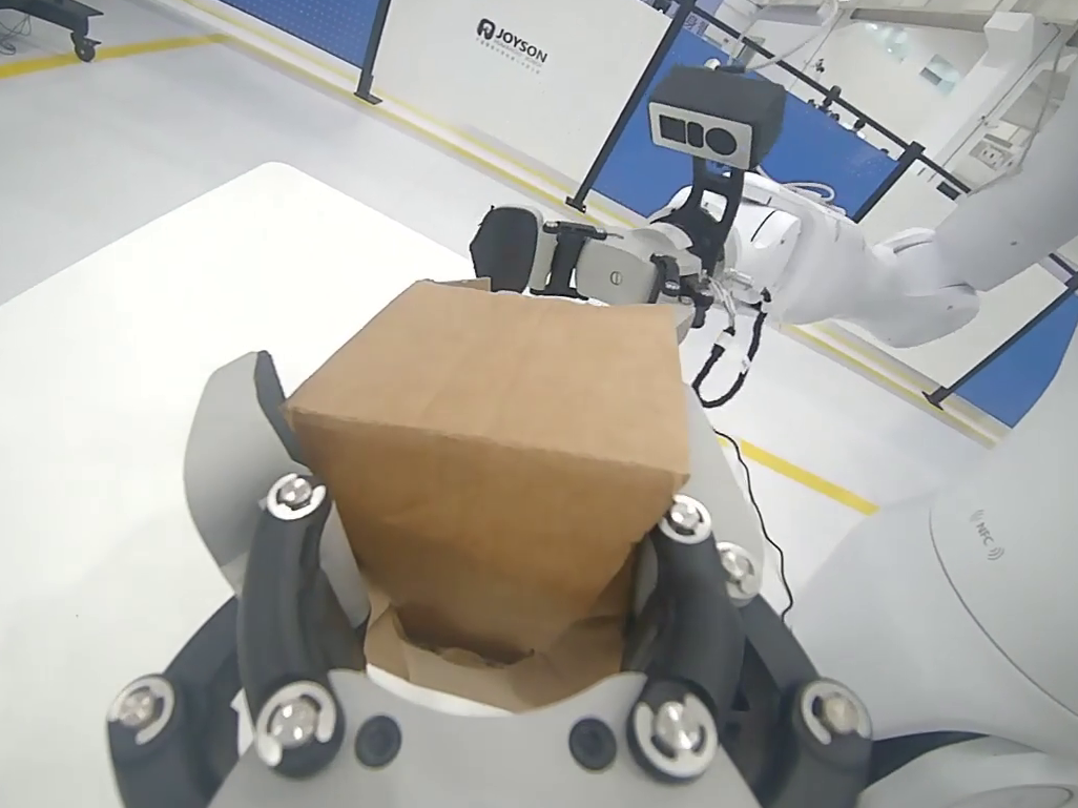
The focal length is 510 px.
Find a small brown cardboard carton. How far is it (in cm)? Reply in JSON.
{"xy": [498, 450], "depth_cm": 8.6}
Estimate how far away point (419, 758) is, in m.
0.06
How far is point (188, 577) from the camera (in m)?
0.31
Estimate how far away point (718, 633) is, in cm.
7.0
